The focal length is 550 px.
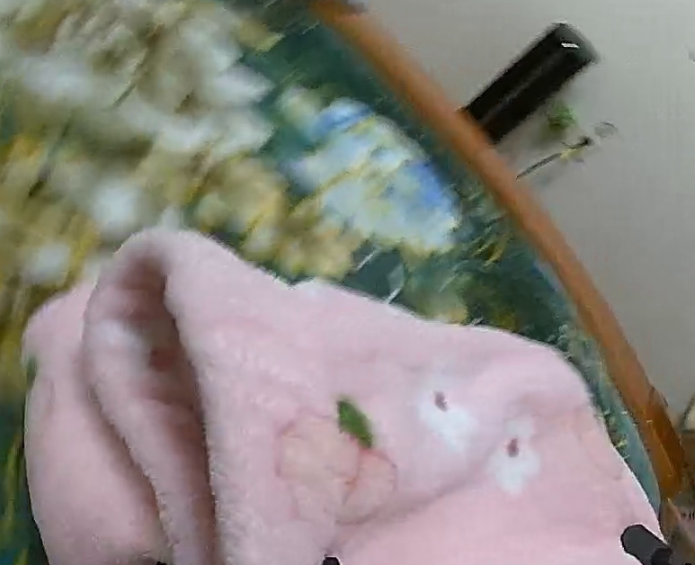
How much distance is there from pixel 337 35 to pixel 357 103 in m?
0.165

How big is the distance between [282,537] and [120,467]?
43 millimetres

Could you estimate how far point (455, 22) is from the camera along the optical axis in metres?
1.584

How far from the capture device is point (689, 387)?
5.328 ft

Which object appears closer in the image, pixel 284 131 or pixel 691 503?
pixel 284 131

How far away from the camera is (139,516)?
10.3 centimetres

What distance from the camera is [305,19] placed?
59.9cm

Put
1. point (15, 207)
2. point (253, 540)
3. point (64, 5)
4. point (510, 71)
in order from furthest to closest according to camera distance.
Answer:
point (510, 71) → point (64, 5) → point (15, 207) → point (253, 540)

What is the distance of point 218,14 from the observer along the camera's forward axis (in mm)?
473

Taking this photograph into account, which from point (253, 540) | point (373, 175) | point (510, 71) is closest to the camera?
point (253, 540)

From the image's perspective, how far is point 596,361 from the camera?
59.0cm

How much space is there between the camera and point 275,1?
59.0 cm

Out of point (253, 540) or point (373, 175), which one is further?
point (373, 175)

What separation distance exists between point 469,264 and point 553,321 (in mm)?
137

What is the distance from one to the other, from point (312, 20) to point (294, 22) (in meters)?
0.048

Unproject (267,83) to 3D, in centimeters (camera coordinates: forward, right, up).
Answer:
(44.0, -5.8, 16.9)

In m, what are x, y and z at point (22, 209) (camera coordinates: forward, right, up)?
(0.236, -0.153, 0.044)

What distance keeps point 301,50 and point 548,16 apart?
129.1 cm

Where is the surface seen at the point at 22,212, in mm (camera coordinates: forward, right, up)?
(235, -153, 42)

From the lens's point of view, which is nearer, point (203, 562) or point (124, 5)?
point (203, 562)

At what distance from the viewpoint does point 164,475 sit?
0.104 meters

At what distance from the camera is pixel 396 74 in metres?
0.655

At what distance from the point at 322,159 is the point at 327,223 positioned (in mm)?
71
